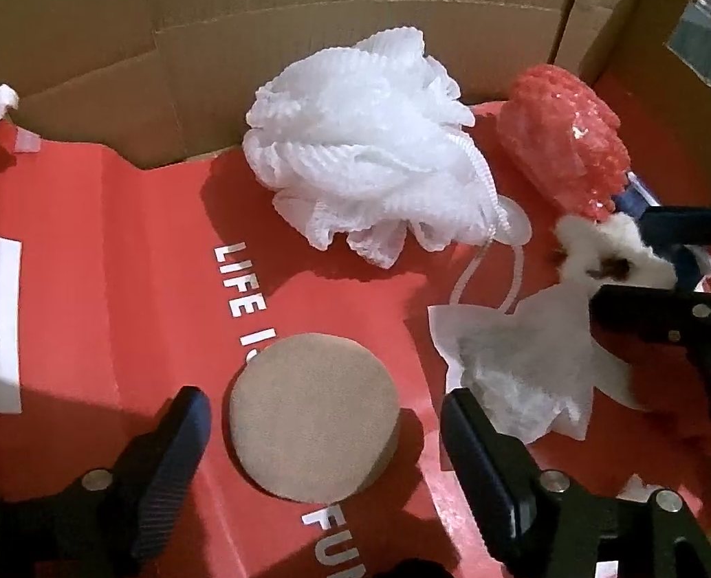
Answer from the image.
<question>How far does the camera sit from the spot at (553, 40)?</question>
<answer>19.3 centimeters.</answer>
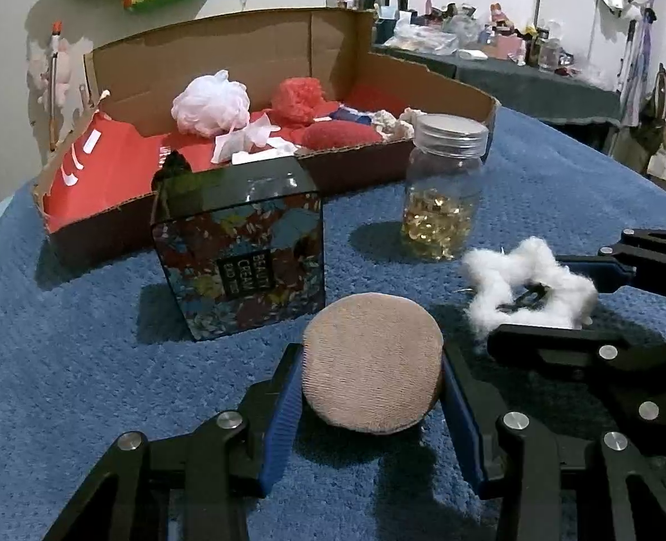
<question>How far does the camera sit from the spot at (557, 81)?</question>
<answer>90.2 centimeters.</answer>
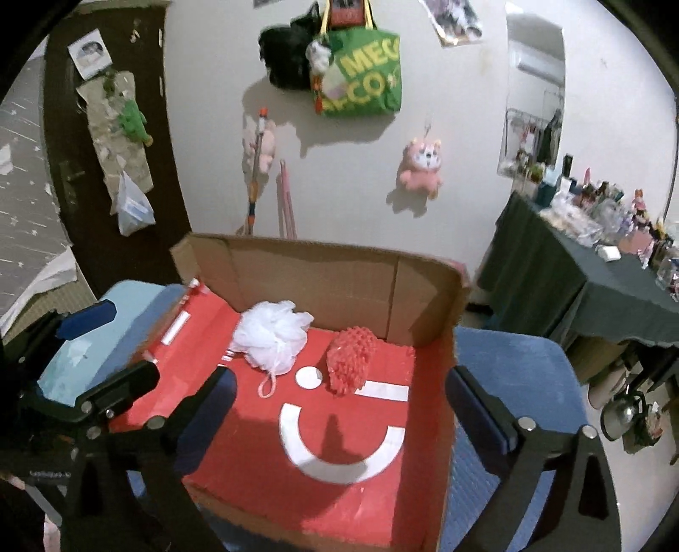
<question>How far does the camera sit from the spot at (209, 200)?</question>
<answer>135.0 centimeters.</answer>
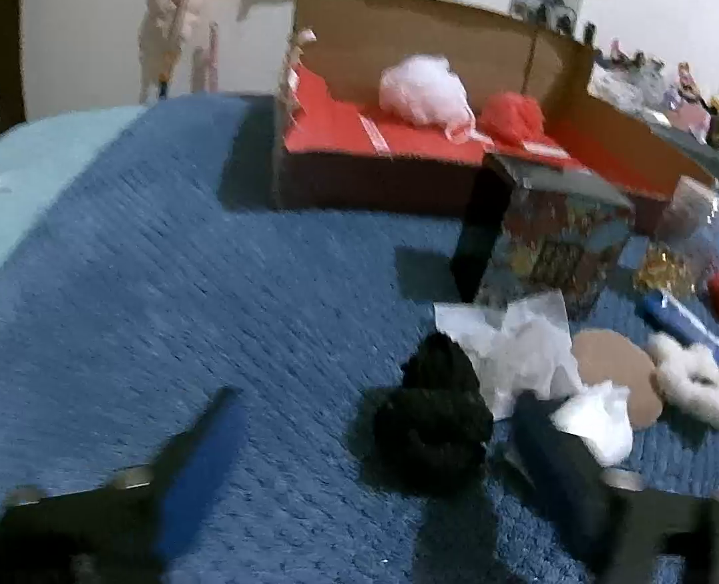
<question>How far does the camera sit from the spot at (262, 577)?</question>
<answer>8.5 centimeters.</answer>
